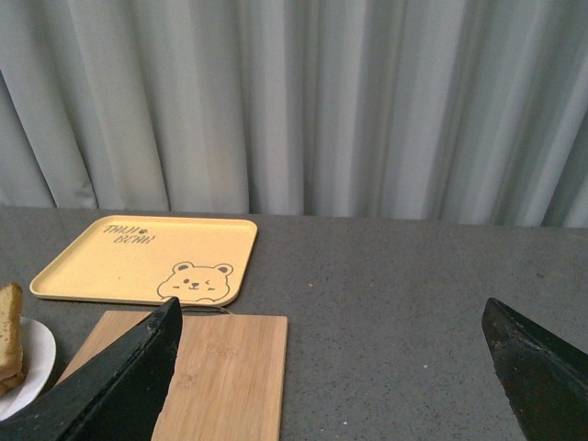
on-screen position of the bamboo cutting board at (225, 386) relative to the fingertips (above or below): below
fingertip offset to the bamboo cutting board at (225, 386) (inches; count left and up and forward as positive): 3, -10, 7
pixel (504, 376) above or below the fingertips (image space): below
